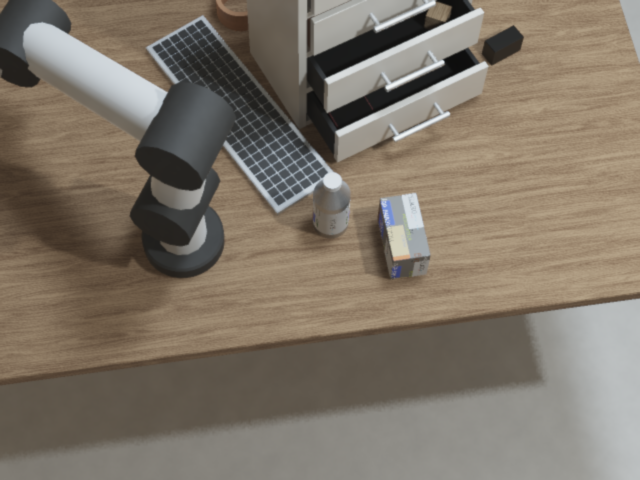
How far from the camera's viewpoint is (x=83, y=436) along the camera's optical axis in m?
2.83

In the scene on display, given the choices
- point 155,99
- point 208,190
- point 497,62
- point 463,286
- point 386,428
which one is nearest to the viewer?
point 155,99

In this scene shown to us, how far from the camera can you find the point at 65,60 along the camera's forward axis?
1836mm

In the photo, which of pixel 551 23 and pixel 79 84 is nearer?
pixel 79 84

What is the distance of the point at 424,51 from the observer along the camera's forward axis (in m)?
2.06

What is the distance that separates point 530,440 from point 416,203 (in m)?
1.02

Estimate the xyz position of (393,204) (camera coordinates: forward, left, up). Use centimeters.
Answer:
(203.7, -12.6, 6.1)

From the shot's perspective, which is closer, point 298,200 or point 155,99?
point 155,99

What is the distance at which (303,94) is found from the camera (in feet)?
6.87

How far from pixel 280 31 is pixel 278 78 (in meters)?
0.16

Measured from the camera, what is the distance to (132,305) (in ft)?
6.67

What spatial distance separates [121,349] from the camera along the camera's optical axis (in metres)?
2.00

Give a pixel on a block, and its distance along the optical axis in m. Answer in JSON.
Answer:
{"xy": [437, 16], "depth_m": 2.109}

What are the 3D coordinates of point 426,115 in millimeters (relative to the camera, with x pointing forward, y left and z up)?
(2169, -194, 227)

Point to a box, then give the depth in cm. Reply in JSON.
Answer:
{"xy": [403, 236], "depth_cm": 201.0}

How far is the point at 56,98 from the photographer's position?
2.21m

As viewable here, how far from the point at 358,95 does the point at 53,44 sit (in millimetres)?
529

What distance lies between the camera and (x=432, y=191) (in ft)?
7.01

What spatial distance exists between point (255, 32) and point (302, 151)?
23.5cm
